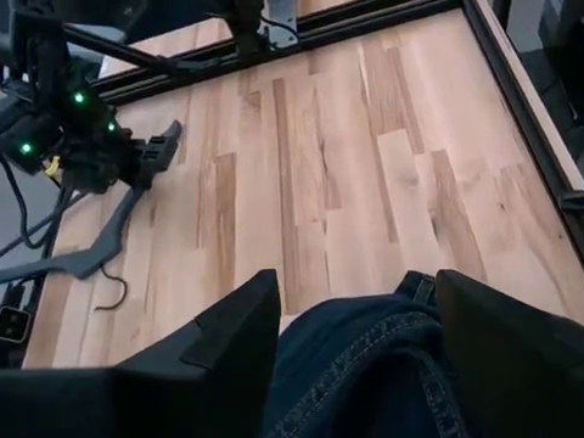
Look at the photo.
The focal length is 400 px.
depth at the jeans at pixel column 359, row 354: 19.8 centimetres
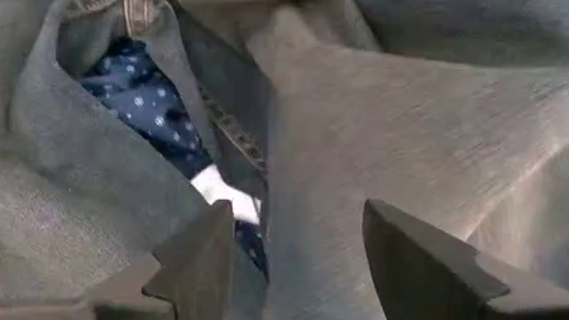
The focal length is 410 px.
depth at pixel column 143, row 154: 23.6 centimetres
